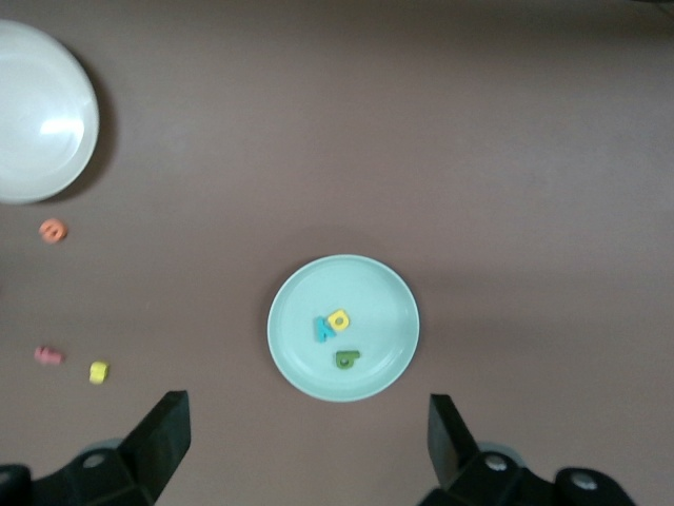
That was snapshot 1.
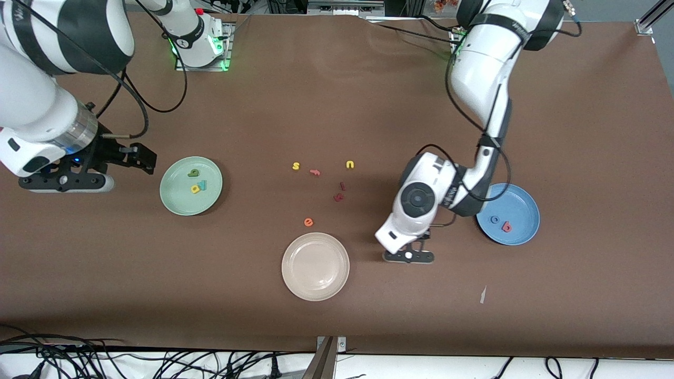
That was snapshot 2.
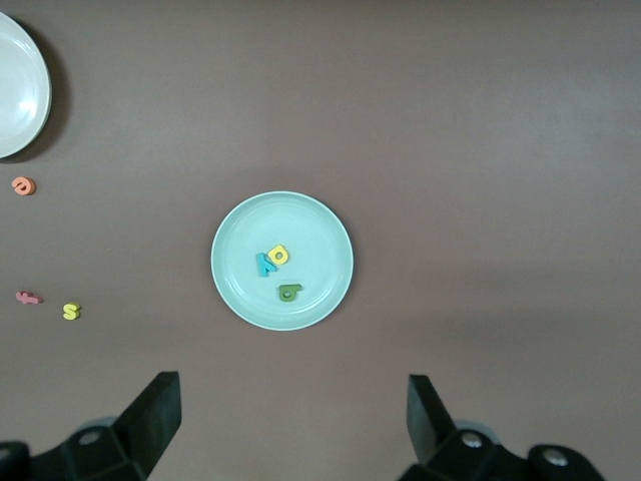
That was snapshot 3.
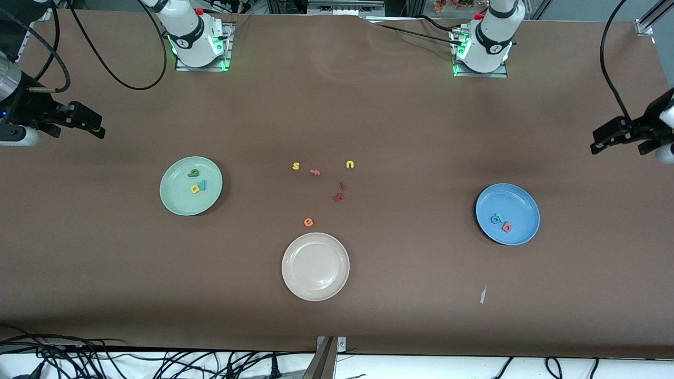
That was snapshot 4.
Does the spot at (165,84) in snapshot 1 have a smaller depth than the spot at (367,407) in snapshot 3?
yes
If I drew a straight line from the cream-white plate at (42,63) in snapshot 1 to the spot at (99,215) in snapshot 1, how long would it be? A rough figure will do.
roughly 19 centimeters
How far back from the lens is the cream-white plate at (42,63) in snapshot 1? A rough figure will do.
roughly 48 centimeters
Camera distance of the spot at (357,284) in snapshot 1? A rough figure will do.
roughly 54 centimeters
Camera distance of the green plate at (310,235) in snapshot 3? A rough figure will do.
roughly 56 centimeters
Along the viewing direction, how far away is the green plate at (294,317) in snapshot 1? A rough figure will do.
roughly 54 centimeters
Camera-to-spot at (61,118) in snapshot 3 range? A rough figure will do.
roughly 55 centimeters
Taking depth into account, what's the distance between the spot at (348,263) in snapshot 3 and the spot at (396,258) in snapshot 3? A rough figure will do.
roughly 7 centimeters
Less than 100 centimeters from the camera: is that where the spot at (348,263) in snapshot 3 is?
yes
